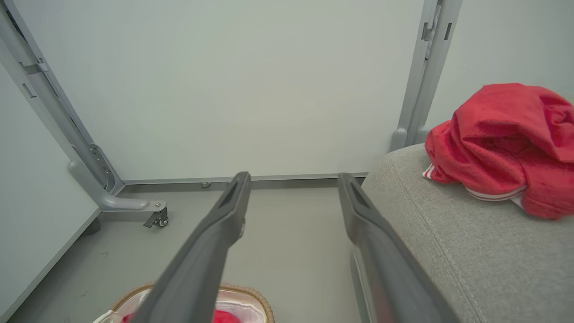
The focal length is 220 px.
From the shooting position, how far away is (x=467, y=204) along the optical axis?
25.1 centimetres

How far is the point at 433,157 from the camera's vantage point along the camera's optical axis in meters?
0.290

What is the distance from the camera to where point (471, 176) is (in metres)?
0.235

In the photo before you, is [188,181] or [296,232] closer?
[296,232]

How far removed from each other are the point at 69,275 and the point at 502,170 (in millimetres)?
973

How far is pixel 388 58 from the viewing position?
53.5 centimetres

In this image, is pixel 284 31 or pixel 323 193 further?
pixel 323 193

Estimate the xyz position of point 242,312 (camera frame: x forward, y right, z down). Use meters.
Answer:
(0.399, -0.080, 0.278)

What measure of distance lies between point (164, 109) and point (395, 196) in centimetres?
63.3

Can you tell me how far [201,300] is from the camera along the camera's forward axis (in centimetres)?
6.1

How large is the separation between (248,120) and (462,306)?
1.913 ft

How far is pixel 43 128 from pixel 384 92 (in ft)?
2.895

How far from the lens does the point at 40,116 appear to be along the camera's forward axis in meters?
0.518

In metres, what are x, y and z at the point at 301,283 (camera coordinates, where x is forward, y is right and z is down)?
(0.527, 0.036, 0.296)

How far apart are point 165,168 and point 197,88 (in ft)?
1.071

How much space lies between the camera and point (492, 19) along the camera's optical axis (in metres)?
0.471

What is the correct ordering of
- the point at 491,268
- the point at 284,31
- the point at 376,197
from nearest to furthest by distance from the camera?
the point at 491,268
the point at 376,197
the point at 284,31

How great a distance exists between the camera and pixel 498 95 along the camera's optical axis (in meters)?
0.228

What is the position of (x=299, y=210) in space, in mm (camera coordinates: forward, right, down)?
(722, 42, 162)

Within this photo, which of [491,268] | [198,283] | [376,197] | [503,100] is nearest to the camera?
[198,283]

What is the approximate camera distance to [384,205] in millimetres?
328

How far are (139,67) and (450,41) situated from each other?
780 mm
